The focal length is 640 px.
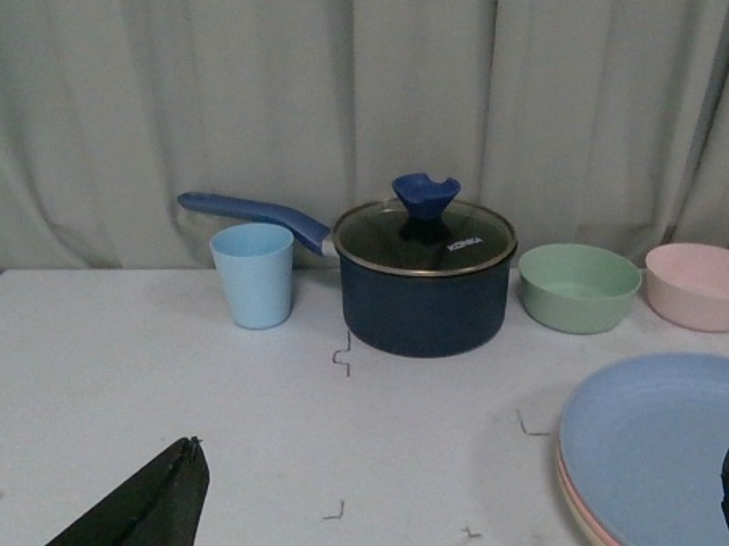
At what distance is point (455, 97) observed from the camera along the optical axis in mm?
596

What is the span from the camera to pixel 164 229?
0.680m

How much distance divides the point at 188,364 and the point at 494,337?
0.281 metres

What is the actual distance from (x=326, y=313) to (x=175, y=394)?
0.561 ft

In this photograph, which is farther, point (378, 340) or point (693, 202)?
point (693, 202)

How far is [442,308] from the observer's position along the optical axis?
534 millimetres

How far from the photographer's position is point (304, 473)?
442 millimetres

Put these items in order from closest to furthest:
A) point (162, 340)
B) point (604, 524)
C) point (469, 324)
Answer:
point (604, 524)
point (469, 324)
point (162, 340)

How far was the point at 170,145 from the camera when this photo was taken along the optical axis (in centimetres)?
63.5

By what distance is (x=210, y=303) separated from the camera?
2.145 feet

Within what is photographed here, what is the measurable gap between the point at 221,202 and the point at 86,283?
0.610ft

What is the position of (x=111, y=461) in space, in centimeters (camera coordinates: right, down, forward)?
(-18.4, 13.8, 46.2)

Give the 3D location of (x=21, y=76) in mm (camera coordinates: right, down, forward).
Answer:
(-314, -179, 603)

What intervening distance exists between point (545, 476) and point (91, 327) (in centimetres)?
44.2

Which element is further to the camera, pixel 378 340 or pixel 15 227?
pixel 15 227

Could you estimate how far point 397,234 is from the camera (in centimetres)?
57.6

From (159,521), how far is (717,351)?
23.75 inches

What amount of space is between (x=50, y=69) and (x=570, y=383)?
54.4cm

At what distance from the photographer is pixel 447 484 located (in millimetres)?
428

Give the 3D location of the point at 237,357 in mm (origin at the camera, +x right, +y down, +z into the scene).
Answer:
(-114, 77, 573)

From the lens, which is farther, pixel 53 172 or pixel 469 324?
pixel 53 172

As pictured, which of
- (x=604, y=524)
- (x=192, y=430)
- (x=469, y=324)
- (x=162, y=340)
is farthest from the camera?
(x=162, y=340)

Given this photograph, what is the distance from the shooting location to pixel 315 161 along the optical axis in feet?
2.084
